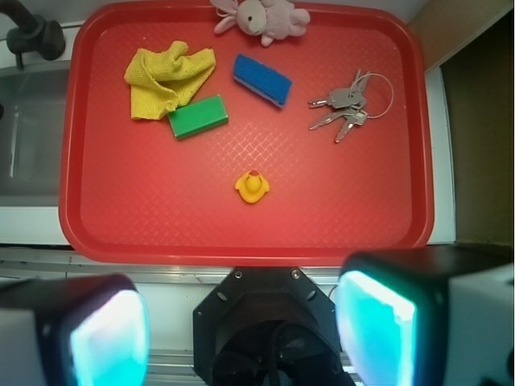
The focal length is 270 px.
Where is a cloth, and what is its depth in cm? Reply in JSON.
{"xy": [167, 78], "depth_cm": 26.3}
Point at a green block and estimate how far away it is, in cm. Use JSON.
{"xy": [198, 116], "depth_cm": 27.9}
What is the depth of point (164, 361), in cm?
27.3
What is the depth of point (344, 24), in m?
0.300
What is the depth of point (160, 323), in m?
0.276
